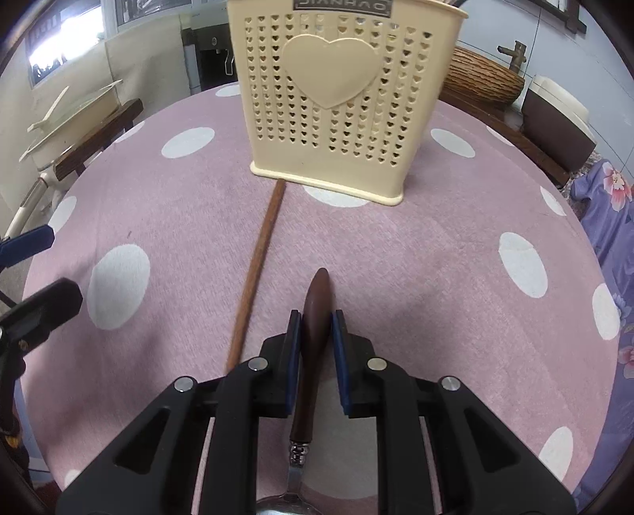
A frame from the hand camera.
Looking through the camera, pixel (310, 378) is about 107 millimeters away.
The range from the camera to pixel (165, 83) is 624 millimeters.
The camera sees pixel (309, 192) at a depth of 187 millimeters.
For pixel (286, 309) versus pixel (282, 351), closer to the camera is pixel (282, 351).
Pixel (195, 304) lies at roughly 131 millimeters from the camera.
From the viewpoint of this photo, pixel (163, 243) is 154 millimeters away.
